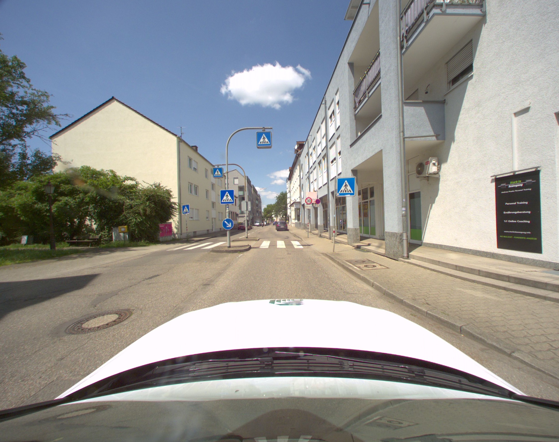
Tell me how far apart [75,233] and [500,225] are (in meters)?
24.4

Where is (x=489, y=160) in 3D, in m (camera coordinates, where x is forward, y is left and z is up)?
(5.60, -5.51, 1.56)

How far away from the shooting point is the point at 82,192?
51.8 ft

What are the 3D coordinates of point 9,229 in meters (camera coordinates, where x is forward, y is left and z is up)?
(16.13, 21.13, -0.74)

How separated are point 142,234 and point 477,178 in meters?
18.7

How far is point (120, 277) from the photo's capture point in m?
6.18

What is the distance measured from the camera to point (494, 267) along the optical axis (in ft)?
15.3

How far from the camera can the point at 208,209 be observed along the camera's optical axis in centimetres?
2821

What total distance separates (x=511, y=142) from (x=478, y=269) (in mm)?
3196

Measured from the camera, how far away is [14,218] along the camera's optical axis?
1556 cm

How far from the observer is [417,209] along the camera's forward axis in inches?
346

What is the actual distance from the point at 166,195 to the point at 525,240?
19054 millimetres

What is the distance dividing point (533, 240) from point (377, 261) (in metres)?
3.41

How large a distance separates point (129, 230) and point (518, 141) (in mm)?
20738

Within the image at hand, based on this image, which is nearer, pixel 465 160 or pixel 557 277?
pixel 557 277

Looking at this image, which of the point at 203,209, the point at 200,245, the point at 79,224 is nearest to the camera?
the point at 200,245

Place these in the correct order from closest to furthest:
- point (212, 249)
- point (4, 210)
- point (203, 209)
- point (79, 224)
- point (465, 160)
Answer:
1. point (465, 160)
2. point (212, 249)
3. point (4, 210)
4. point (79, 224)
5. point (203, 209)

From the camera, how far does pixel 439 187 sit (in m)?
7.32

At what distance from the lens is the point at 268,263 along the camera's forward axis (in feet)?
24.8

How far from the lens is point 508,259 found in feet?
17.1

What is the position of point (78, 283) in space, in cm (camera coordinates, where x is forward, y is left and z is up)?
(570, 560, -171)

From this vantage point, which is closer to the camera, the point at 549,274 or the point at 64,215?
the point at 549,274
